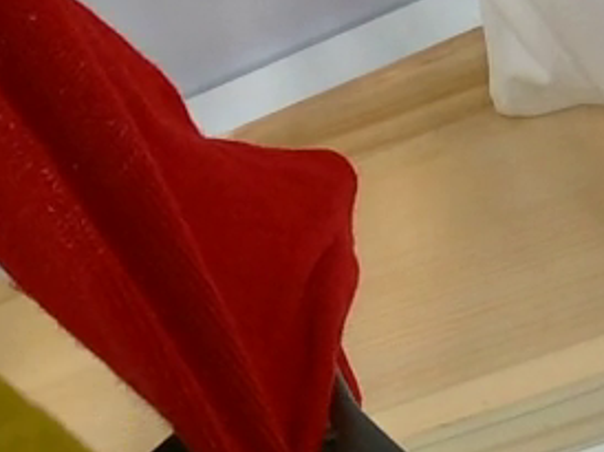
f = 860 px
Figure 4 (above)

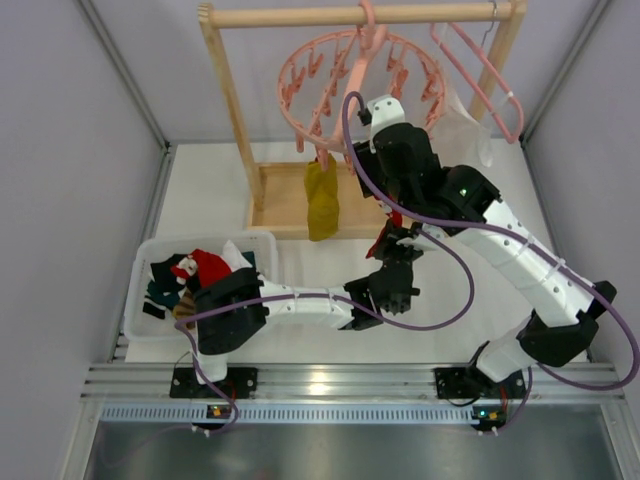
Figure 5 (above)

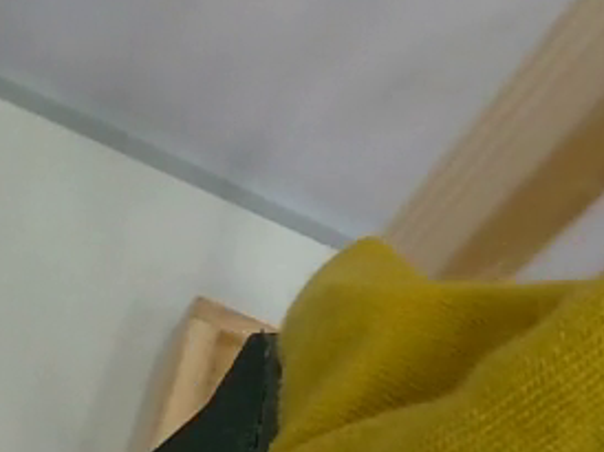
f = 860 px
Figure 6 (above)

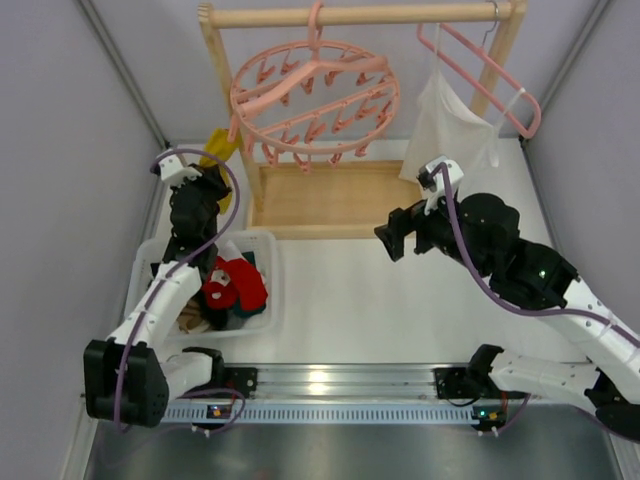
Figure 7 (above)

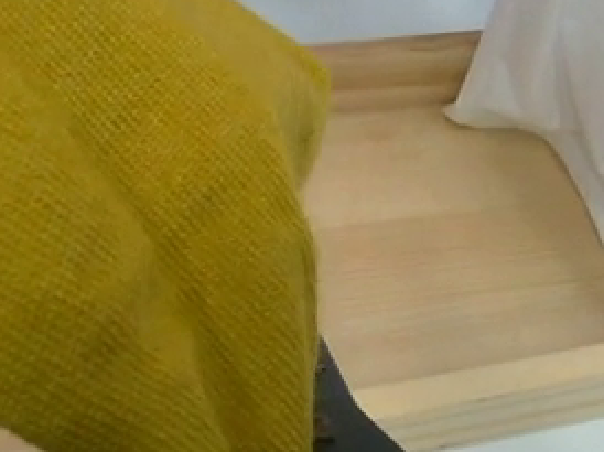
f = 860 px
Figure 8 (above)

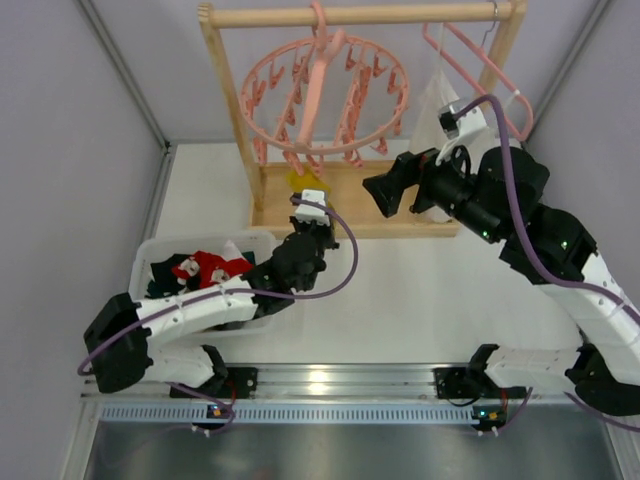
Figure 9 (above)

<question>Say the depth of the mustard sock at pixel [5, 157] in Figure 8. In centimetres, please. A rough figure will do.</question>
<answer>About 7 cm.</answer>
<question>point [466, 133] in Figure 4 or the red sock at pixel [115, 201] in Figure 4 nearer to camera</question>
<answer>Should be the red sock at pixel [115, 201] in Figure 4.</answer>
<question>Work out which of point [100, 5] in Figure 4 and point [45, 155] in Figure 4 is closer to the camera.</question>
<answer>It looks like point [45, 155] in Figure 4 is nearer.</answer>
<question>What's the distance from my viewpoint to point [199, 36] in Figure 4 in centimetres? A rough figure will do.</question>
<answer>Close to 65 cm.</answer>
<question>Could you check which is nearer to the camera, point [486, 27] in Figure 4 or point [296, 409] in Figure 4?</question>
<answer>The closer one is point [296, 409] in Figure 4.</answer>
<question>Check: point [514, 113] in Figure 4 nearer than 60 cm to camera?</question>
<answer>Yes.</answer>
